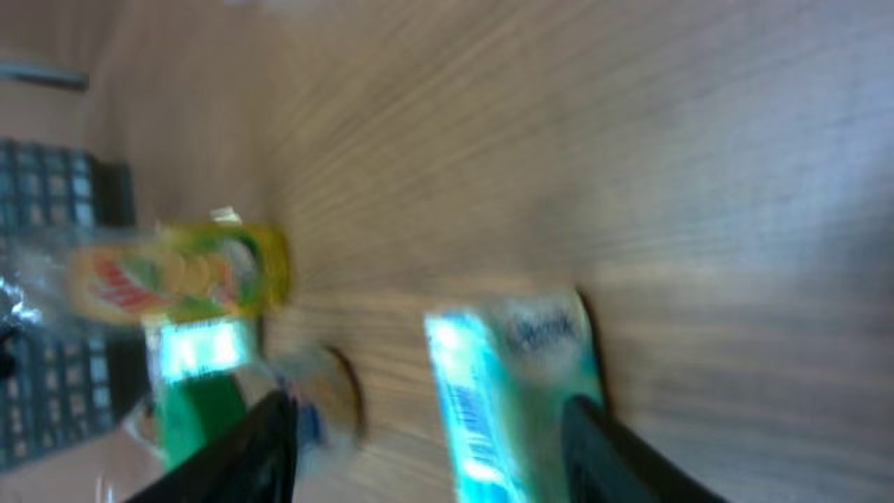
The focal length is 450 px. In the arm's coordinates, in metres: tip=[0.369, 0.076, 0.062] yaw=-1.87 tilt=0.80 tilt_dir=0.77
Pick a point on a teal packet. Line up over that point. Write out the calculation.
Teal packet: pixel (510, 347)
Going straight down, the gripper lands at: (517, 380)
Error right in the image ~ -0.002 m
Error up in the image ~ 0.009 m
Image right, in the arm's axes = (cos(yaw), sin(yaw)) = (cos(-1.87), sin(-1.87)) = (-0.295, -0.956)
Image up, in the arm's axes = (-sin(yaw), cos(yaw)) = (0.956, -0.295)
Move = error right * image right + error up * image up = -0.002 * (-0.295, -0.956) + 0.009 * (0.956, -0.295) = (0.009, -0.001) m
Goal = tip + move = (0.369, 0.076) + (0.009, -0.001) = (0.378, 0.075) m
Length of the move = sqrt(0.009**2 + (-0.001)**2) = 0.009 m
Lined up before the move (within 0.02 m)? 0.009 < 0.02, so yes
